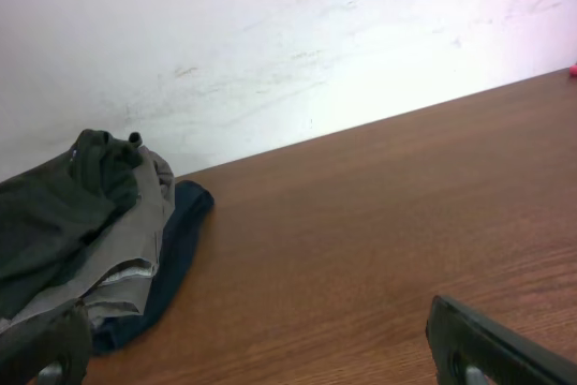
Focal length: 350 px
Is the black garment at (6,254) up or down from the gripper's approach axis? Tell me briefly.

Move down.

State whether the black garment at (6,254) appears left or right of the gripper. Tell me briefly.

For the black garment at (6,254), it's left.

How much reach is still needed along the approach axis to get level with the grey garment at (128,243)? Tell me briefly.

19.3 cm more.

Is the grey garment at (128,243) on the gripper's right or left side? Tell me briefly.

Should be left.

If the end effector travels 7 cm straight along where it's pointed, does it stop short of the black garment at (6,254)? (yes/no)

yes

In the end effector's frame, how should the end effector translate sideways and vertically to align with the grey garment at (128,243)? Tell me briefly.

Shift 12.2 cm left and 10.9 cm down.

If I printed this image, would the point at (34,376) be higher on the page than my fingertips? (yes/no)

No.

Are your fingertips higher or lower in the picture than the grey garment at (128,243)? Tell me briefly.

In the picture, the fingertips appear lower than the grey garment at (128,243).

